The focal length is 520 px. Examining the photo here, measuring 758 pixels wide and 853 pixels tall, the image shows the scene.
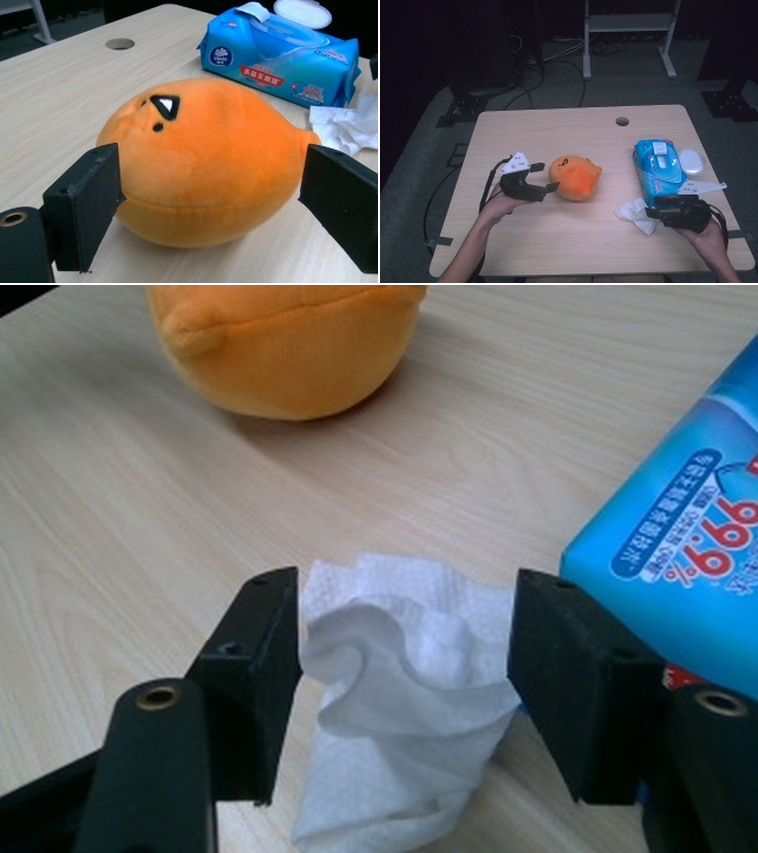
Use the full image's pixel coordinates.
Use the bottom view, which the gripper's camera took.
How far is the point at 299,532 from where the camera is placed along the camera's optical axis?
0.742 feet

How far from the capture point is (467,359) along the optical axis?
281 mm

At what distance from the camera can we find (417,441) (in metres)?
0.248

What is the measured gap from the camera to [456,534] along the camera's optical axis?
0.209 metres

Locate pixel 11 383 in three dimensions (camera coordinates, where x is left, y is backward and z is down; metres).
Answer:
(0.280, -0.376, -0.142)

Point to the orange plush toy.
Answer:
(285, 345)

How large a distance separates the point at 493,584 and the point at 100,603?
0.554ft

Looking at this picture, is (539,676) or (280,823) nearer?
(539,676)

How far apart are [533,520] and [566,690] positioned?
136mm

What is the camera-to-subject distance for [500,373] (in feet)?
0.877

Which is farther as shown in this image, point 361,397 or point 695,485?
point 361,397

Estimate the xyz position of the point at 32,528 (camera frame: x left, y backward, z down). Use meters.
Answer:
(0.186, -0.266, -0.022)

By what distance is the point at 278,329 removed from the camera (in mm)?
205

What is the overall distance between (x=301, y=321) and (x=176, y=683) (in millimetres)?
180

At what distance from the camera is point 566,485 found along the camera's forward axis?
0.214 meters

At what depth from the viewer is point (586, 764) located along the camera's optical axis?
7.4 cm

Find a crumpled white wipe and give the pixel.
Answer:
(404, 676)

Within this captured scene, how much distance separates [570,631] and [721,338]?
24.9cm

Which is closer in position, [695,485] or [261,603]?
[261,603]
